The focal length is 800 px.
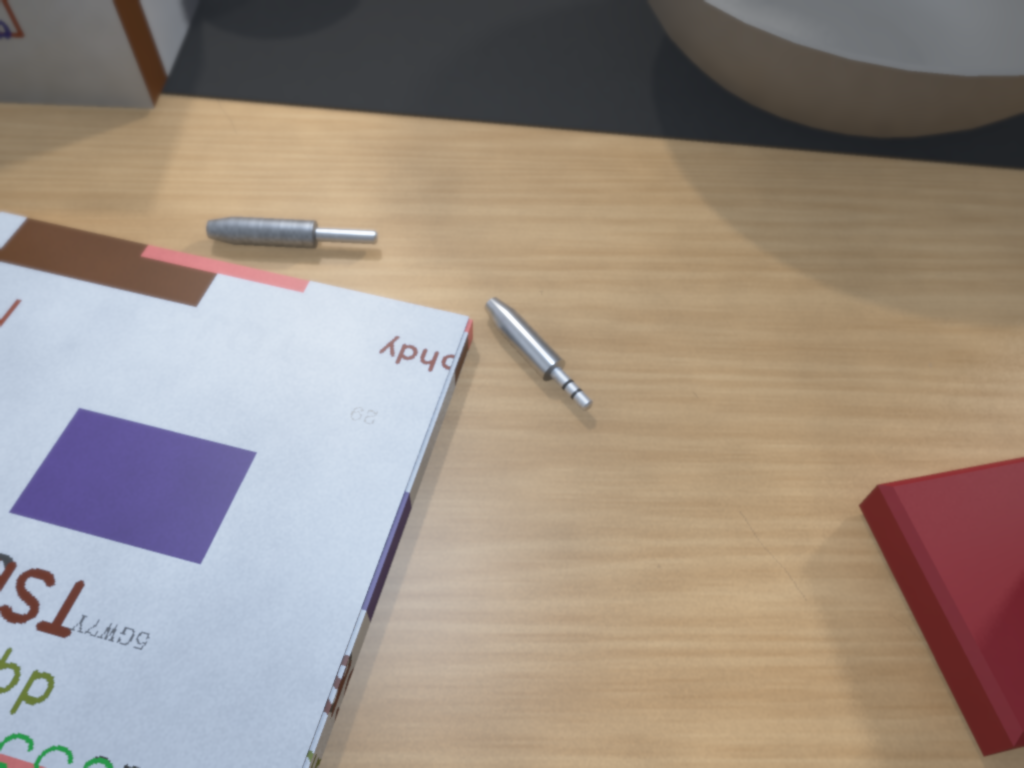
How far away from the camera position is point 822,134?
27.2 cm

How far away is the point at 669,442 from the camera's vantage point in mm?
203

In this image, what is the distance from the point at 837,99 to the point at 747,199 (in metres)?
0.040

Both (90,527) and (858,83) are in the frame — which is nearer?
(90,527)

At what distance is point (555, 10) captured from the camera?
308 millimetres

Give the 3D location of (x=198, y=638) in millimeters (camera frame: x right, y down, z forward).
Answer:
(-63, 51, 162)

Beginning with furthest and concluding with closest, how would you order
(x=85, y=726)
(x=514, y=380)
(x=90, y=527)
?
(x=514, y=380) → (x=90, y=527) → (x=85, y=726)

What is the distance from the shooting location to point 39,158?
25.3 centimetres

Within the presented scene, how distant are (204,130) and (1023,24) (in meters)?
0.284

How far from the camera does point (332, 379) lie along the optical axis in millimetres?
199

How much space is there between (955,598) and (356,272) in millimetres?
170

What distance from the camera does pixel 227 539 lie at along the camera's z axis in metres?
0.174

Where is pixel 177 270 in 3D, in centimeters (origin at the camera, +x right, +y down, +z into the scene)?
(-9.0, -3.1, 21.7)

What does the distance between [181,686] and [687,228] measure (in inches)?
7.19

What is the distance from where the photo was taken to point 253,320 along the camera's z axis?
0.208 meters

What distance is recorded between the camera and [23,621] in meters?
0.163

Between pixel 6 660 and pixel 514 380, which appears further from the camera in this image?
pixel 514 380

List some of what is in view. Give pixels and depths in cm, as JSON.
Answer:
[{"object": "plug", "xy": [534, 349], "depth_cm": 20.9}]
